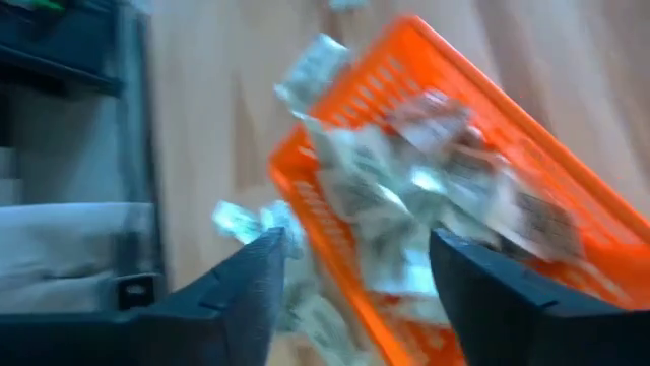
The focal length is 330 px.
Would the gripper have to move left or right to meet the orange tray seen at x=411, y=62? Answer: right
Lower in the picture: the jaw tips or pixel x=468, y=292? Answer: pixel x=468, y=292
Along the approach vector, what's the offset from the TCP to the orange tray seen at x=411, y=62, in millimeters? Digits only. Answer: 101
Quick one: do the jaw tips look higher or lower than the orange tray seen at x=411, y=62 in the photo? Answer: lower
